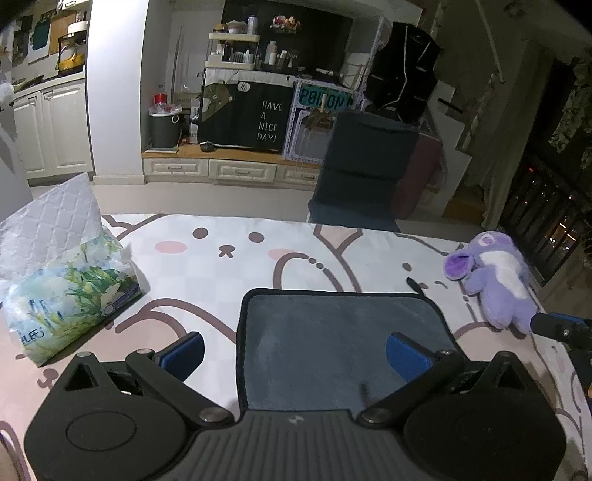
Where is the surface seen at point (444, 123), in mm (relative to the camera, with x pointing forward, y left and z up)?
(1682, -1153, 1128)

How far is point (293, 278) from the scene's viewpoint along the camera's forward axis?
0.381 metres

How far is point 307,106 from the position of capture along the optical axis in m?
1.575

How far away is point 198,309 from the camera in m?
0.315

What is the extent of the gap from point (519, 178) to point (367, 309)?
303.8cm

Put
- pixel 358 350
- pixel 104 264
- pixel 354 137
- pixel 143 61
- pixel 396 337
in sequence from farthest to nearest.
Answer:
pixel 143 61 → pixel 354 137 → pixel 358 350 → pixel 104 264 → pixel 396 337

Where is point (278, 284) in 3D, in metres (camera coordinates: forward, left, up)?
(0.368, 0.022, -0.019)

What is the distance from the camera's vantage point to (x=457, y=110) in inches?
62.27

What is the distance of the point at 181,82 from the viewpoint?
1655mm

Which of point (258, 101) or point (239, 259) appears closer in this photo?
point (239, 259)

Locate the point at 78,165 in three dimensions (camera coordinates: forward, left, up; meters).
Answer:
(1.548, 1.685, 0.820)

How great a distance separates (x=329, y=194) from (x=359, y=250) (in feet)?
2.417

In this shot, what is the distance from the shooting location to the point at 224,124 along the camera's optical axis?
1.674 meters

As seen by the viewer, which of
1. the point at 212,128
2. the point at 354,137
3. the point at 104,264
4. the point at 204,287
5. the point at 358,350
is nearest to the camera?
the point at 104,264

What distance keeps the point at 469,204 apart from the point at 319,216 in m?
2.144

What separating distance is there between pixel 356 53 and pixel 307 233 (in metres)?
1.865

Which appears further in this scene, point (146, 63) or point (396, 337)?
point (146, 63)

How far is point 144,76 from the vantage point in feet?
4.137

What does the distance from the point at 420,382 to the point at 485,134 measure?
3.140 metres

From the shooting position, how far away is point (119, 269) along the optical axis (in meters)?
0.256

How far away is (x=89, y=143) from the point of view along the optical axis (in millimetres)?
1459

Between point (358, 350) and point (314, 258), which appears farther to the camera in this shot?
point (314, 258)

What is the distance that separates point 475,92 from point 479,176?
1189 millimetres
